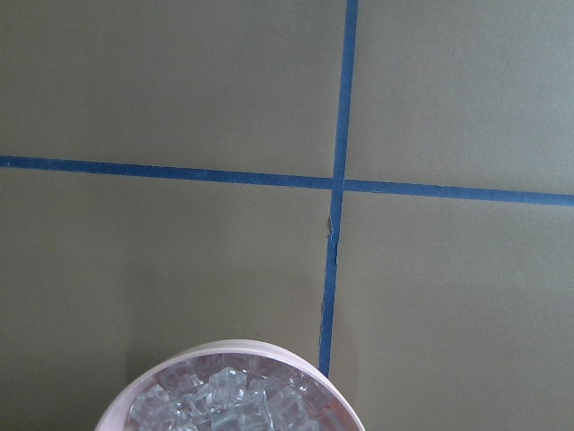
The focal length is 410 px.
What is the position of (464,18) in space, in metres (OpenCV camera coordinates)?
(0.154, -0.172, 0.363)

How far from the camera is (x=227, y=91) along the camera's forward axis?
36.3cm

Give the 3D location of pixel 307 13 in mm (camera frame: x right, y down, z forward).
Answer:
(17, -174, 361)

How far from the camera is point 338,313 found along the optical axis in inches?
14.75

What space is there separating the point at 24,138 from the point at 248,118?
0.197 metres

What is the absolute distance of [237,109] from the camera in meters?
0.364

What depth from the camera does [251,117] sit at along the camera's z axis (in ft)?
1.198

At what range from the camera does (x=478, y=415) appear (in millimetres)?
381

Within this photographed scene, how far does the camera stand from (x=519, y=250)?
1.228 feet

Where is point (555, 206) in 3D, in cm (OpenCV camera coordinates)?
(24.1, -0.7, 37.3)

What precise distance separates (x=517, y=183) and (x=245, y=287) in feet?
0.856

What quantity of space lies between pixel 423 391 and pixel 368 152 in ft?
0.735

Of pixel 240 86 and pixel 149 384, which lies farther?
pixel 240 86

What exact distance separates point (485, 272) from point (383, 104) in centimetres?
17.7

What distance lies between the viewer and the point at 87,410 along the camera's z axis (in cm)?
37.4

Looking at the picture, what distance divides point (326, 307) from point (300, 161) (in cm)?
13.4

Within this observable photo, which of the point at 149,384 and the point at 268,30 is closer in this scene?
the point at 149,384

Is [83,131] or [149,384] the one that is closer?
[149,384]

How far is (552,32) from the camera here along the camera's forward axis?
365 millimetres

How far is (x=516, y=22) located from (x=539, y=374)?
0.318 meters

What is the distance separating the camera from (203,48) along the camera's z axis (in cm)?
36.1
